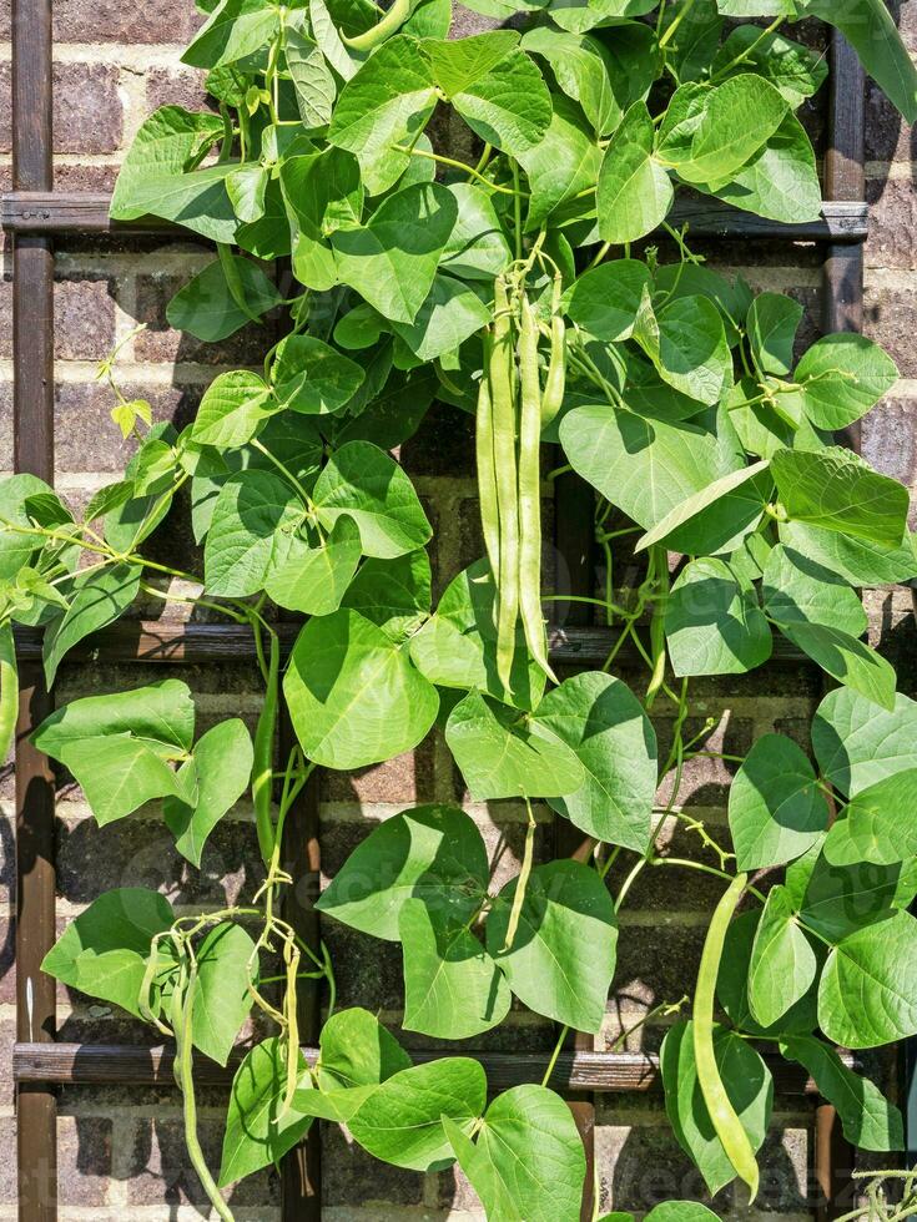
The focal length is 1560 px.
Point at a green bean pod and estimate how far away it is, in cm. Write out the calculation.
Position in the image: (507, 478)
Opposite edges: (499, 276), (510, 691)
Apparent size = sqrt((510 - 499)**2 + (691 - 276)**2) = 415 px
True size ~ 21.6 cm
Distance = focal length * true size / apparent size = 1560 * 21.6 / 415 = 81.2 cm
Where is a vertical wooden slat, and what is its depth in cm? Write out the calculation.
Position in the image: (845, 186)
Opposite edges: (841, 36), (845, 440)
Apparent size = sqrt((845 - 841)**2 + (440 - 36)**2) = 404 px
True size ~ 24.8 cm
Distance = focal length * true size / apparent size = 1560 * 24.8 / 404 = 95.8 cm
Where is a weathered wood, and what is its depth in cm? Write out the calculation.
Position in the image: (493, 1063)
Opposite edges: (13, 1063), (855, 1063)
Apparent size = 855 - 13 = 842 px
True size ~ 51.4 cm
Distance = focal length * true size / apparent size = 1560 * 51.4 / 842 = 95.2 cm
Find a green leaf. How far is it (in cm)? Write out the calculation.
Position in the image: (645, 458)
Opposite edges: (562, 444), (742, 465)
Apparent size = sqrt((742 - 562)**2 + (465 - 444)**2) = 181 px
True size ~ 9.7 cm
Distance = focal length * true size / apparent size = 1560 * 9.7 / 181 = 83.6 cm
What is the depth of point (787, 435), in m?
0.894
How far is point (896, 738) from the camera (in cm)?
88.4
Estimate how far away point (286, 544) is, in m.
0.856
